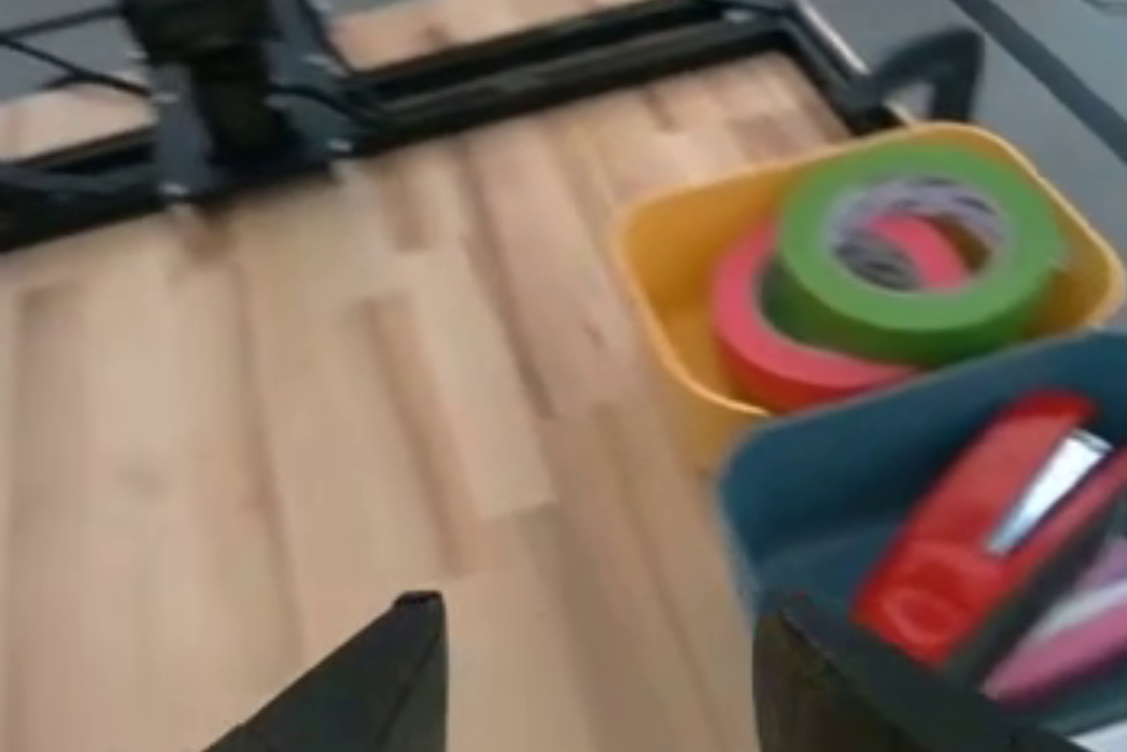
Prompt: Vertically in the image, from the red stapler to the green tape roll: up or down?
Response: up

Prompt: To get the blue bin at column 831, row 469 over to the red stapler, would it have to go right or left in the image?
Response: right

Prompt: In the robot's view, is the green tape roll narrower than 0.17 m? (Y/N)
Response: Y

